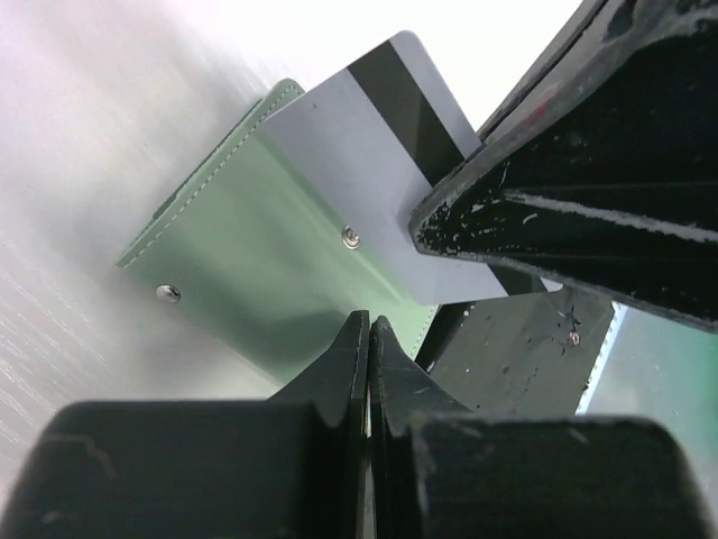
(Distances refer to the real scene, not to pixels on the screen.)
Find the distance between the point at (85, 354) and the point at (146, 127). No need to be exact.
=> Roughly 67 mm.
From where this photo was taken, how far away is the point at (338, 153)? No need to be exact.
=> Roughly 117 mm.
Range to the point at (393, 228)? No need to be exact.
=> Roughly 132 mm.
Which sits further from the lens, the point at (52, 172) or the point at (302, 364)?
=> The point at (302, 364).
How far away from the viewer does the point at (85, 354) sit? No need to be exact.
=> Roughly 117 mm.
Report the depth value at the point at (261, 164). No need to be exact.
=> Roughly 134 mm.
